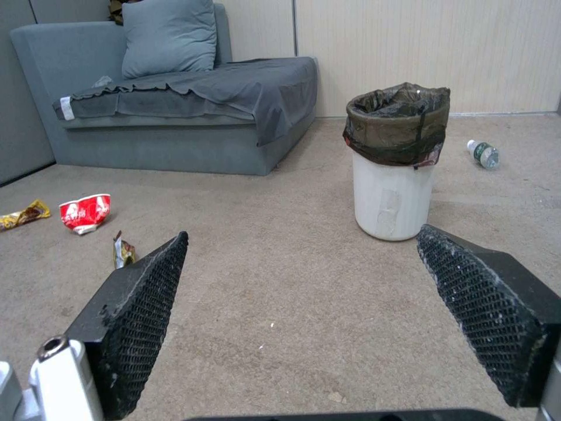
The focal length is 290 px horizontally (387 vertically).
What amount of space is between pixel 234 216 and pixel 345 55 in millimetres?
1179

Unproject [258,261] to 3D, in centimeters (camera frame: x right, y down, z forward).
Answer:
(-5.8, 10.0, 80.0)

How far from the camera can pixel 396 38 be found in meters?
1.613

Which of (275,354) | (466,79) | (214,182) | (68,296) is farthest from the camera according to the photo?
(466,79)

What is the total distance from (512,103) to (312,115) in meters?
1.100

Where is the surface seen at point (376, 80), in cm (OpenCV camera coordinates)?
(58.9, -60.8, 173.0)

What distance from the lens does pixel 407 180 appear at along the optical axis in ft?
2.396

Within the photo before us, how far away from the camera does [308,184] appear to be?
1.149 meters

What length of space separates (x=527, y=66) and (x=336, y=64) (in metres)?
0.981

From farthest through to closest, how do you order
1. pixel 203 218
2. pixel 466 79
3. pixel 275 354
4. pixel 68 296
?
pixel 466 79
pixel 203 218
pixel 68 296
pixel 275 354

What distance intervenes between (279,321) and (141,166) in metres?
1.227

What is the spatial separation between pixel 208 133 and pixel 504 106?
1.583 m

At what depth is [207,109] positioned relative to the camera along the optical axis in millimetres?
1206

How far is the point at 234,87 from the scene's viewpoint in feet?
3.770

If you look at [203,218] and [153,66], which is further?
[153,66]

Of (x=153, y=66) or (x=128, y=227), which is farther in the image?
(x=153, y=66)

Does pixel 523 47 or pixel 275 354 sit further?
pixel 523 47

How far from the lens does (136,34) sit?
1.821 metres

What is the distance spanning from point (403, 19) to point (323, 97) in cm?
55.8

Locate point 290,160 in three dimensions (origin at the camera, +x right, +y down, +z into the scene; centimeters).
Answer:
(5.1, -19.3, 137.9)

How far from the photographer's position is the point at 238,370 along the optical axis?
534 mm

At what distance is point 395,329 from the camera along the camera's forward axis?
57.4 centimetres

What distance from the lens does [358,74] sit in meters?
1.757
